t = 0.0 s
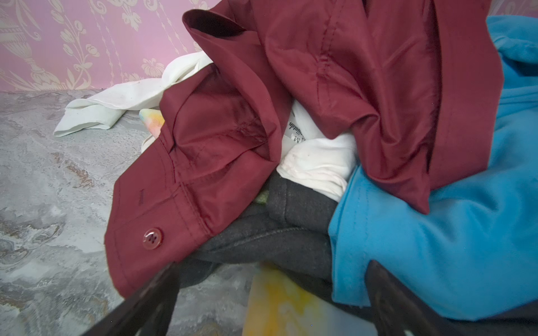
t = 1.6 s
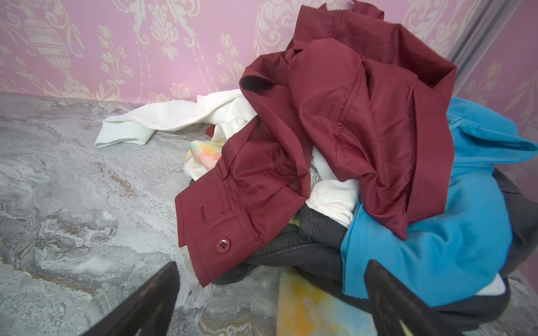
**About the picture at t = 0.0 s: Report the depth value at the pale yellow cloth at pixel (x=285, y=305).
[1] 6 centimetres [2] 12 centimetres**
2

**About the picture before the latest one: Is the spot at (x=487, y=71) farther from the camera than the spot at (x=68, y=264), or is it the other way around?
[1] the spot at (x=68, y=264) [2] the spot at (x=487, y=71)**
1

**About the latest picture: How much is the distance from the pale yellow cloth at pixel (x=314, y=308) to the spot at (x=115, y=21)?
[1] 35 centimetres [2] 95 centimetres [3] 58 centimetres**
3

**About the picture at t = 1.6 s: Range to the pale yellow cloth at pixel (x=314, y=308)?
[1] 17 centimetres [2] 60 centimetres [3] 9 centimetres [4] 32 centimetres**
1

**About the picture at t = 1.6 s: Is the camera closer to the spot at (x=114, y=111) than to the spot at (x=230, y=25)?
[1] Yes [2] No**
2

